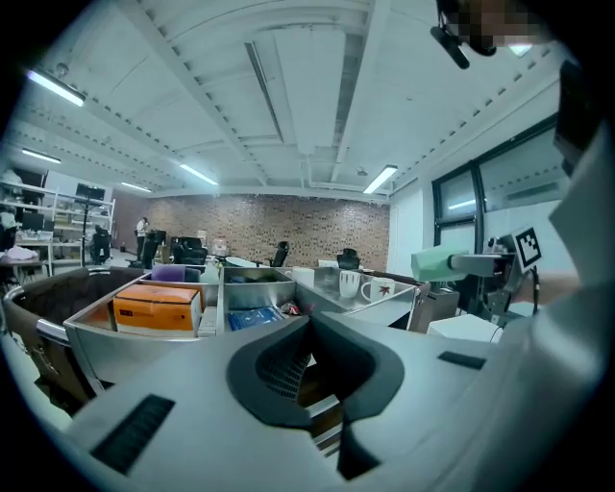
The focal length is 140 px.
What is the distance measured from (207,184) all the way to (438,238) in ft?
18.193

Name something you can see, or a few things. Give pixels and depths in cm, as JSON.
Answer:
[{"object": "green box", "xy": [439, 263], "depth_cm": 18.4}]

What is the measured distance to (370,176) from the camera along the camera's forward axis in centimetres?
302.5

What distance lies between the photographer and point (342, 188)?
10.845 ft

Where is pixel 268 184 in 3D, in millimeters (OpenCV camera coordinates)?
(-1021, -1512, 3448)

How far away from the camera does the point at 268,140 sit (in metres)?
2.034

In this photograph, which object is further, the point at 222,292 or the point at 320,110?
the point at 320,110

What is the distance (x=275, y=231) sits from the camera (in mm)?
3485

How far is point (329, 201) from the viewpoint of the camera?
3.534m

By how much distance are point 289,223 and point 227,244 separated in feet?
5.587

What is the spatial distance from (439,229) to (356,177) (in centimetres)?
208.8

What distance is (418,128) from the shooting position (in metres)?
1.380

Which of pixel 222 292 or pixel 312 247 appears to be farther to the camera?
pixel 312 247

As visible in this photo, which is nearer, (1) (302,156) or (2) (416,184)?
(1) (302,156)

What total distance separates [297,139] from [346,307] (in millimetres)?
2035

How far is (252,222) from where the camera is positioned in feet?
11.378

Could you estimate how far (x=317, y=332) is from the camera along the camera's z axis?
3.66 inches

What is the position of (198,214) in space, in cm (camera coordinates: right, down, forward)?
(-306.0, -82.7, 341.1)
